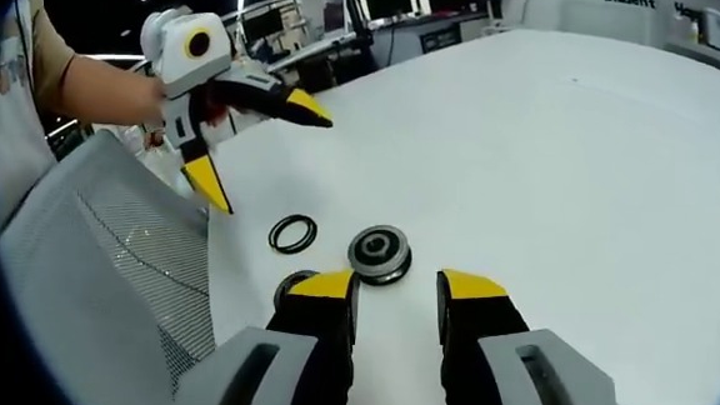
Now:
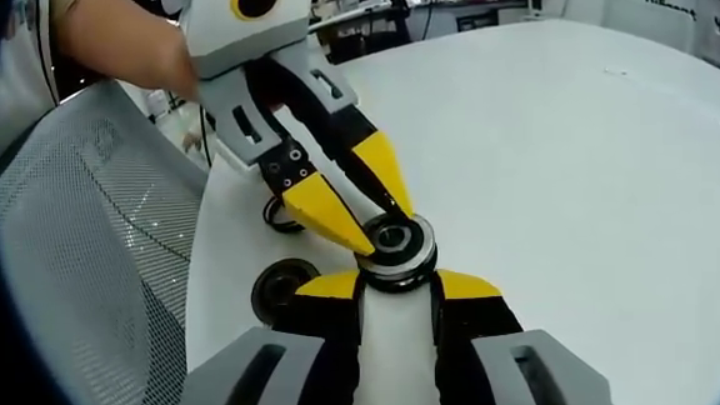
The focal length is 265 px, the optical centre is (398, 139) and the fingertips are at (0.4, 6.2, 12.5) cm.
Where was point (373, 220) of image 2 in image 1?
[362, 232]
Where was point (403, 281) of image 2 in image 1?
[388, 277]
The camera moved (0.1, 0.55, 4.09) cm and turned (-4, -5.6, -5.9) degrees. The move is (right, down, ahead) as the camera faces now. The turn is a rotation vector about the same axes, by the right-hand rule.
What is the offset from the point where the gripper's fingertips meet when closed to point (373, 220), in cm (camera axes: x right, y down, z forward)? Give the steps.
In image 1: (362, 232)
Lens distortion: too large to triangulate
Depth ≈ 13.7 cm
Right of the camera = (x − centre x) × depth / focal length = (373 − 398) × 13.7 / 265 = -1.3 cm
Down from the camera = (y − centre y) × depth / focal length = (220 − 139) × 13.7 / 265 = 4.2 cm
Offset = (right, down, depth) − fingertips = (-1.3, 4.2, 13.7) − (0.4, 6.2, 12.5) = (-1.7, -2.0, 1.2) cm
Would the fingertips close on that exact spot? no
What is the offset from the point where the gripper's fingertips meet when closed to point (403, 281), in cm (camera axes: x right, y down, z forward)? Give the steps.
In image 1: (388, 277)
Lens distortion: noticeable, but triangulation still works here
With the camera's turn undone = (388, 277) rotated by (4, 5.6, 5.9) degrees = (401, 254)
Parallax in y = 254 − 281 = -27 px
Pixels from centre = 254 − 139 = 115 px
Depth = (focal length × move down − pixels from centre × move ahead) / parallax = (265 × 0.55 − 115 × 4.09) / (-27) = (145.75 − 470.35) / (-27) = -324.6 / (-27) = 12.0 cm
Right of the camera ≈ 0.2 cm
Down from the camera ≈ 7.1 cm
Offset = (right, down, depth) − fingertips = (0.2, 7.1, 12.0) − (0.4, 6.2, 12.5) = (-0.2, 0.9, -0.5) cm
Would the fingertips close on that exact spot? yes
